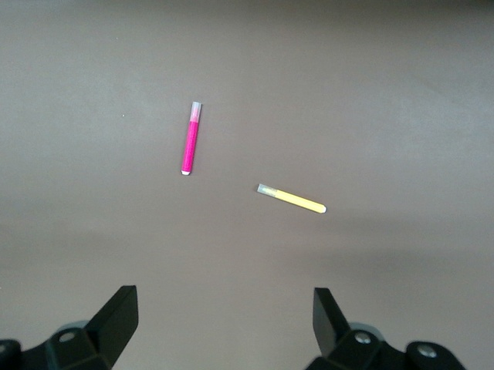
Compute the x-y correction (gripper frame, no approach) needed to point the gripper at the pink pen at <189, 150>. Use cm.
9.4 centimeters left and 8.0 centimeters up.
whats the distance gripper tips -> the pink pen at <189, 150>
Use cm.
Around 41.6 centimeters.
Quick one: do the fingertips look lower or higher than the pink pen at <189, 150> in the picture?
Lower.
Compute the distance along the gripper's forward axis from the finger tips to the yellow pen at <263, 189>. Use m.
Around 0.401 meters.
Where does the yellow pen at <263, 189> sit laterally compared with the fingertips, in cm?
4.2 centimeters right.
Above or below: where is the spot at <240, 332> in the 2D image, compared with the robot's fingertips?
Below.
